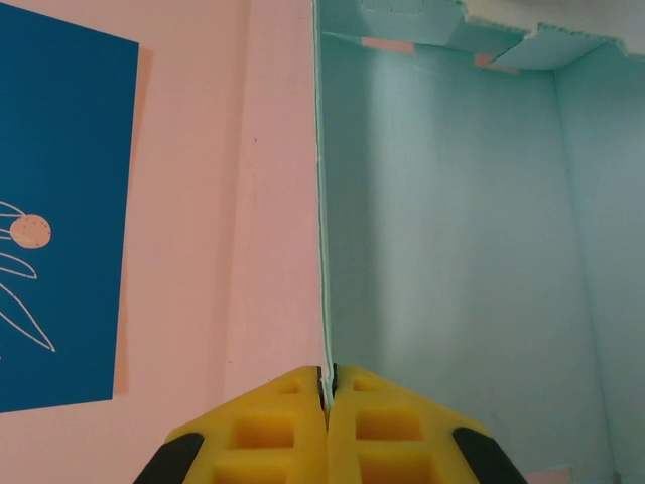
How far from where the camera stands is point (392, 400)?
0.074 m

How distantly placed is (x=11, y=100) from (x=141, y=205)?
0.522 feet

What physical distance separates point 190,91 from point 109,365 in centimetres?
34.0

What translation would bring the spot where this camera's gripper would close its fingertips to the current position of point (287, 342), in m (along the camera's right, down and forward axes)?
(-0.033, 0.054, 0.258)

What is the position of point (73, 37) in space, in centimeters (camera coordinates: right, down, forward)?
(-27.1, -22.0, 42.5)

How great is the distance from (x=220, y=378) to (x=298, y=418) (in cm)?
48.5

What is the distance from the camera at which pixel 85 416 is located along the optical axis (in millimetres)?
442

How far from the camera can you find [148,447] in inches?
18.71

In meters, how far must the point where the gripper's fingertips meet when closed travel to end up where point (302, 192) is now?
0.263

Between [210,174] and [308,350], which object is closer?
[308,350]

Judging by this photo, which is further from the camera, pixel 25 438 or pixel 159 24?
pixel 159 24

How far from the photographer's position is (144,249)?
18.40 inches

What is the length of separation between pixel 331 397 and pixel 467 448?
2.6cm

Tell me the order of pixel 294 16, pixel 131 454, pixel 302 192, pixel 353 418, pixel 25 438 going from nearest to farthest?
1. pixel 353 418
2. pixel 302 192
3. pixel 294 16
4. pixel 25 438
5. pixel 131 454

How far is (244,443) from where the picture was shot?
0.219ft

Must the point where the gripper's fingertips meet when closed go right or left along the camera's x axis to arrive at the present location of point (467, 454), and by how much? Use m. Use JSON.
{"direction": "right", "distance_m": 0.019}

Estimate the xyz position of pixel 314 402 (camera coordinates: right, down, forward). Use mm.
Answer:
(-2, 30, 74)

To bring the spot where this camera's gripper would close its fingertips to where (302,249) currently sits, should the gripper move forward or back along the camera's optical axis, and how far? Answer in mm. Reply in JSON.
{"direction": "forward", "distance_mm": 244}

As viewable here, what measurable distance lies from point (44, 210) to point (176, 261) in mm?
147

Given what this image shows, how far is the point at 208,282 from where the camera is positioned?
50.3cm

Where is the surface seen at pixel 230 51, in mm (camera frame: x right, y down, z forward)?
(-119, -244, 507)

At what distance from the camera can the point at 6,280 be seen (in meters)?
0.404

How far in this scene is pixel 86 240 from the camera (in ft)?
1.436

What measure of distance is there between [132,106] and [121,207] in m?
0.118

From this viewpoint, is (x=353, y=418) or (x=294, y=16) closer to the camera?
(x=353, y=418)

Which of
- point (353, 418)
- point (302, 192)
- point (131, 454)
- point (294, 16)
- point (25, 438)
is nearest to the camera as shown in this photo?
point (353, 418)

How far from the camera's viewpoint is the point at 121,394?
460 mm
